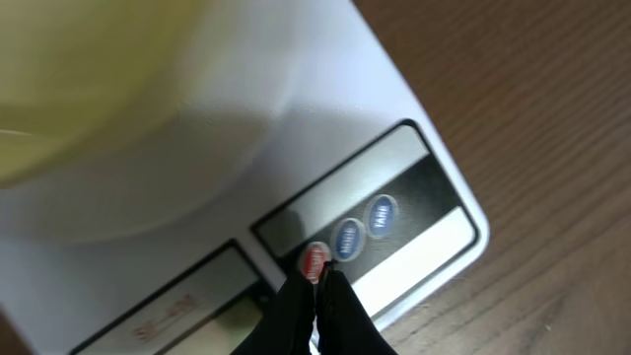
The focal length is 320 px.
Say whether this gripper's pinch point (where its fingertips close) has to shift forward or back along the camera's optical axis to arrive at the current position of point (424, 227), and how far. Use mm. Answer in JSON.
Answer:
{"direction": "forward", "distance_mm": 21}

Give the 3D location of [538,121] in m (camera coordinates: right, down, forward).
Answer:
(0.097, -0.025, 0.139)

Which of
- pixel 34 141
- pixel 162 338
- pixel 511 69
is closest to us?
pixel 34 141

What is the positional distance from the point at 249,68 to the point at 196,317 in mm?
83

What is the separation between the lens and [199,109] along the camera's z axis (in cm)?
8.9

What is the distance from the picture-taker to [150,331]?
0.10m

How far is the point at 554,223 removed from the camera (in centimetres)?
14.0

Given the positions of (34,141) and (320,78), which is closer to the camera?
(34,141)

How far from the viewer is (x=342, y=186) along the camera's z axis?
110 millimetres

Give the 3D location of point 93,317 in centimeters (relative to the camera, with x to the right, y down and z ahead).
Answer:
(-7.3, 4.5, 10.3)

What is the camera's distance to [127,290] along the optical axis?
0.10 metres

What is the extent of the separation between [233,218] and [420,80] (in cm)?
9.4

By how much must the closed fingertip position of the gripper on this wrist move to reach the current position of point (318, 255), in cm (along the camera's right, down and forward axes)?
(0.1, -0.7, 1.6)

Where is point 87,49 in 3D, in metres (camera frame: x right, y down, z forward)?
(-0.063, -0.035, 0.086)

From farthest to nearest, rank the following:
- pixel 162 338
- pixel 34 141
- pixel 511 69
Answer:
pixel 511 69
pixel 162 338
pixel 34 141

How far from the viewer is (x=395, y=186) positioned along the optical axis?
0.11m

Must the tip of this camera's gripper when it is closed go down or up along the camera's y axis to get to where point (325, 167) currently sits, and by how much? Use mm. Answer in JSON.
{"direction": "up", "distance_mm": 37}

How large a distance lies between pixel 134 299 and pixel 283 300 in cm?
6.1

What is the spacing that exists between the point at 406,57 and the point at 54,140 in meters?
0.12

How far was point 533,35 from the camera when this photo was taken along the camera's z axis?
0.14 m

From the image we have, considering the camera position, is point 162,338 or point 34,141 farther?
point 162,338

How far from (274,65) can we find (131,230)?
64mm

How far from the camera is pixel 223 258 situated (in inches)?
4.20

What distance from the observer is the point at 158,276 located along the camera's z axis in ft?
0.34

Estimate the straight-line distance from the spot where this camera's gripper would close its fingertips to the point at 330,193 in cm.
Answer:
3.2

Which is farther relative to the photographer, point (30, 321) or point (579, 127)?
point (579, 127)

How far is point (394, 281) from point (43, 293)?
4.58 inches
